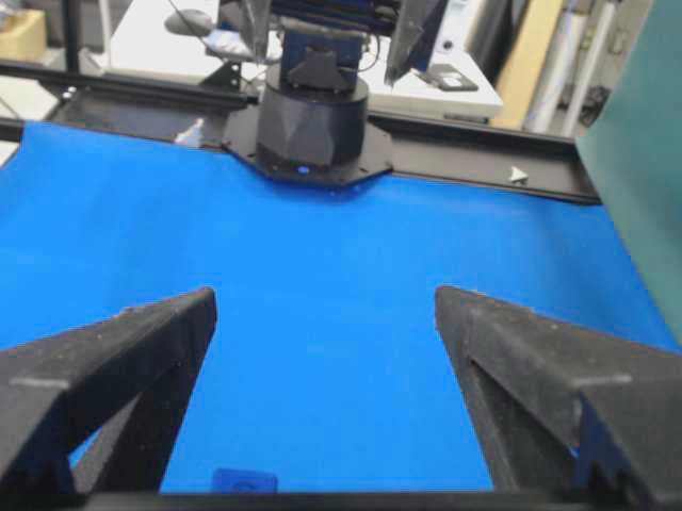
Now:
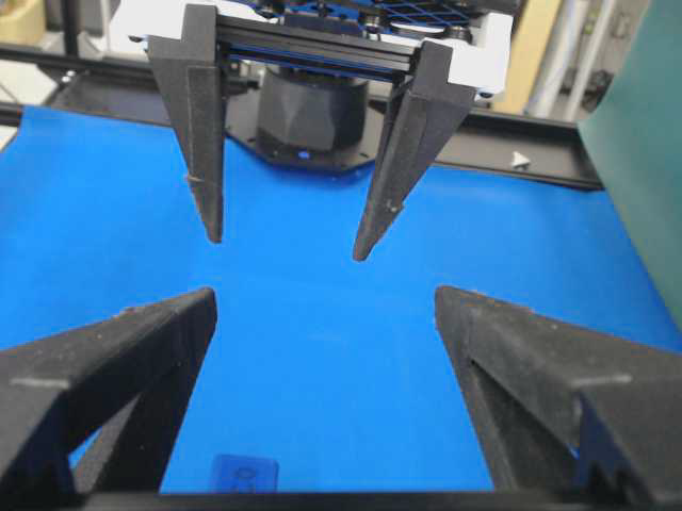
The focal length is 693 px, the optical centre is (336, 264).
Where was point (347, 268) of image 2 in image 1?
[346, 283]
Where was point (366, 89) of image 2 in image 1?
[365, 105]
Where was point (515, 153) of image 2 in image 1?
[513, 168]
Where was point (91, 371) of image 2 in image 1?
on the gripper
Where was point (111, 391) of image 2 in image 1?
on the gripper
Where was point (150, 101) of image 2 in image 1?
[151, 117]
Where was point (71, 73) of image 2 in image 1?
[72, 89]
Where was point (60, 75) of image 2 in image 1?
[61, 91]
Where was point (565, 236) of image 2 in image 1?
[563, 251]
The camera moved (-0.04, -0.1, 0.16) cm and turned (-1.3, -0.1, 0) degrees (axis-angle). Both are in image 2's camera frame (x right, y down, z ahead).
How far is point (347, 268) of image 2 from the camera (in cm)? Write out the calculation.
Same point in image 1: (346, 283)
Lens distortion: small
Without the rotation = (346, 283) rotated by (1.3, 0.1, 0) degrees = (347, 267)
Shift in y = 267 - 268 = -1 px, too small to triangulate
Depth by eye ≈ 63.1 cm
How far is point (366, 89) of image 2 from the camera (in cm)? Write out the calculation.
Same point in image 1: (365, 105)
Lens distortion: small
Without the rotation = (365, 105) rotated by (1.3, 0.1, 0) degrees = (366, 88)
Shift in y = 88 - 89 = -1 px, too small to triangulate
Depth by eye ≈ 75.8 cm
